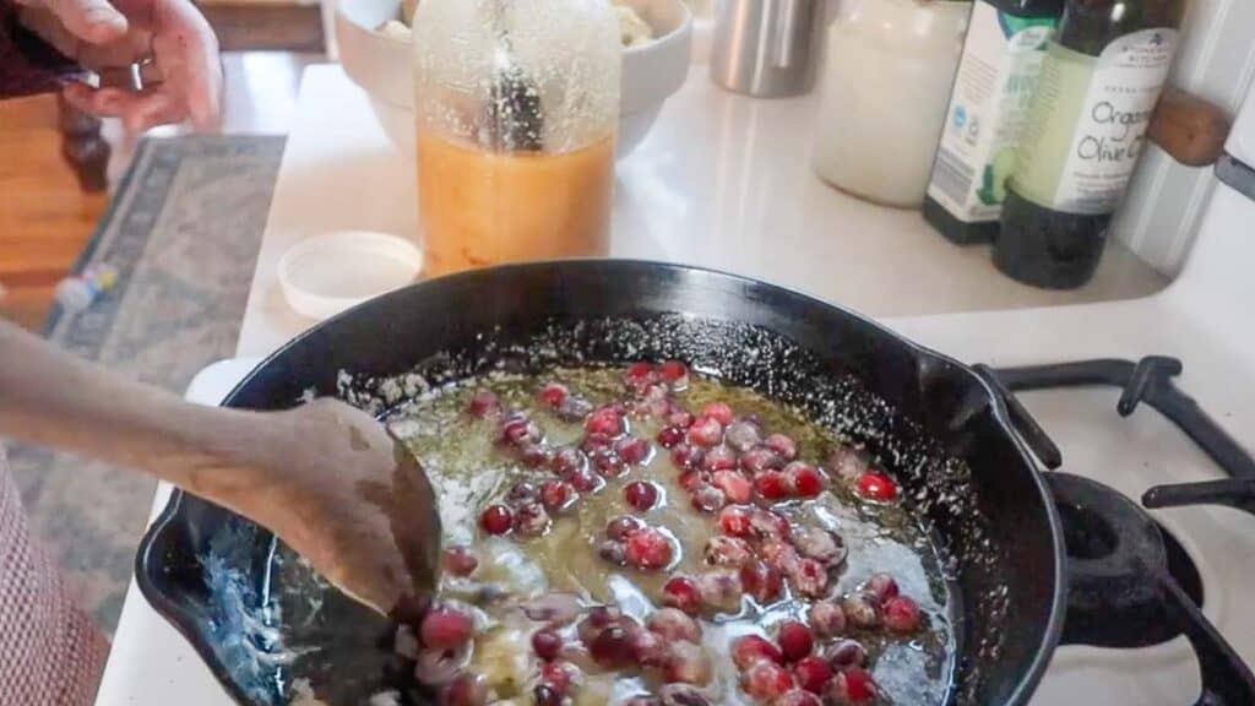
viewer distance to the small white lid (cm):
87
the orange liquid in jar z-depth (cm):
82
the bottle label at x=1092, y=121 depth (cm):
84
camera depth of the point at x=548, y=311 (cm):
80
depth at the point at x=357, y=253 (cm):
88
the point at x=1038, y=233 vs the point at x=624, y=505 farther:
point at x=1038, y=233
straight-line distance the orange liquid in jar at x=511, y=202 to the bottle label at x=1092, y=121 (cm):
27
